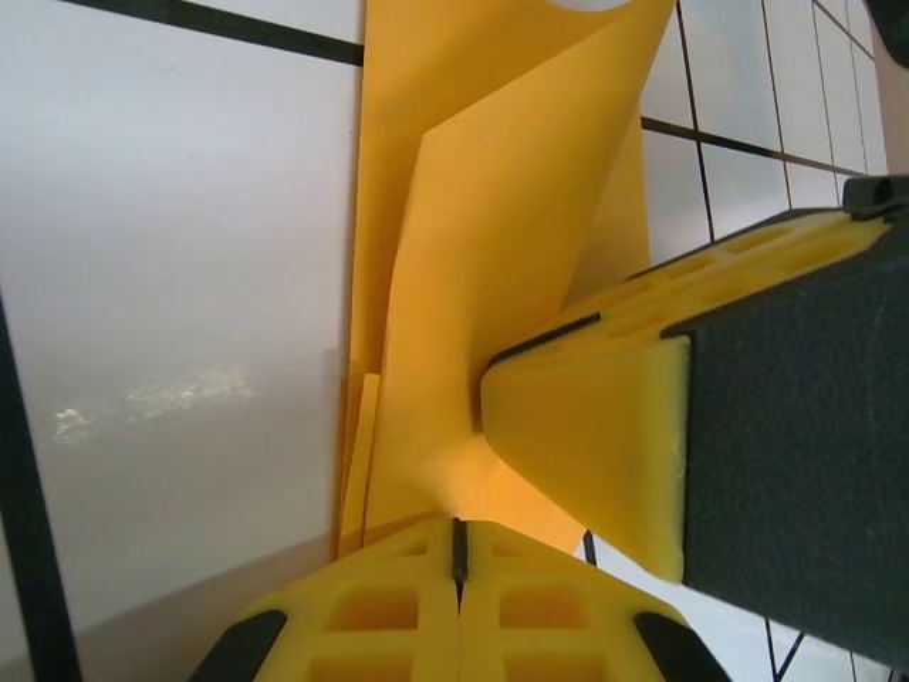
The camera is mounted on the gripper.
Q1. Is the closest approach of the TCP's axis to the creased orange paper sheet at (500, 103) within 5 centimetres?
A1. no

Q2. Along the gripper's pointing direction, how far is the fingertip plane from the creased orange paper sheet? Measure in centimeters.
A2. 4.2

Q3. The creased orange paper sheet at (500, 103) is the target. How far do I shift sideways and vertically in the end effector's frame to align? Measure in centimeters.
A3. right: 0.7, then up: 6.6

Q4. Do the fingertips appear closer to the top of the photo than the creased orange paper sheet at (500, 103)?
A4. no

